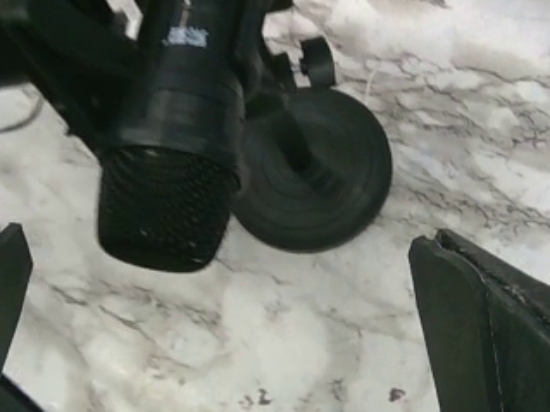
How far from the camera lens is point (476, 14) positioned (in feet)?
1.487

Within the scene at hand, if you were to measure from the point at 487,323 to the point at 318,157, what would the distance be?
330 mm

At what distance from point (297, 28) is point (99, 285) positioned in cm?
22.9

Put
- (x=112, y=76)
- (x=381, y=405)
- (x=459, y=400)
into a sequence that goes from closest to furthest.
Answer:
(x=459, y=400), (x=112, y=76), (x=381, y=405)

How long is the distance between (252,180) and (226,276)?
2.58 inches

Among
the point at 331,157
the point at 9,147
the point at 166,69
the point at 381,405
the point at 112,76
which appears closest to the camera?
the point at 166,69

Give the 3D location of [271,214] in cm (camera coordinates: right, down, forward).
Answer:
(-0.3, 0.5, 43.4)

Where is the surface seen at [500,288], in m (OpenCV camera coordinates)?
(0.035, 0.013, 0.107)

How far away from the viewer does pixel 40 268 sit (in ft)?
1.574

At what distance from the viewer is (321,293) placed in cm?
43.0

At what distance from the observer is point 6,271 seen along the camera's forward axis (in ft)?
0.444

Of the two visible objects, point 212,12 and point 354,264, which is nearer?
point 212,12

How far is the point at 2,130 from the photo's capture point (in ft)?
1.697

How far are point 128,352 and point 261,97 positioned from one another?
0.235 meters

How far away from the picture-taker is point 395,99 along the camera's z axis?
0.451m

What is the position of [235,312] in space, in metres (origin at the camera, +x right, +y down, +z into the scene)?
(-0.026, 0.068, 0.440)

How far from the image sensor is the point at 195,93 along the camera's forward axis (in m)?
0.200

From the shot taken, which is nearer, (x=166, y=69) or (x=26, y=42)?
(x=166, y=69)

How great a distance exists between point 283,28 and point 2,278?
38.3cm

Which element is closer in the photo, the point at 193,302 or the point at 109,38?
the point at 109,38

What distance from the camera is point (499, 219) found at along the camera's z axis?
16.42 inches

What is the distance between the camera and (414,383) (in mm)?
405

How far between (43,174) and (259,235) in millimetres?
179
